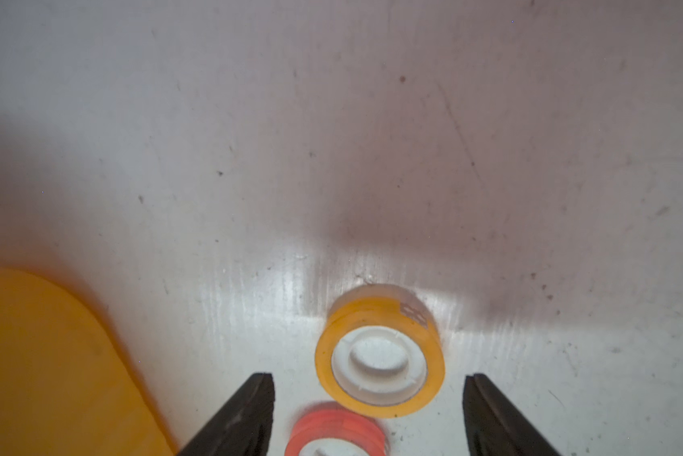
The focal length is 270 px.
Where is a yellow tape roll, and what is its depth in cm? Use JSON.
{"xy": [383, 317], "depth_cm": 10.5}
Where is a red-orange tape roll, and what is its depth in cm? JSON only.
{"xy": [337, 445], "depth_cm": 14.1}
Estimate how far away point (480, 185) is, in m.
0.093
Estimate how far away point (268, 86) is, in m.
0.088
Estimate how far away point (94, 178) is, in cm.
10.3
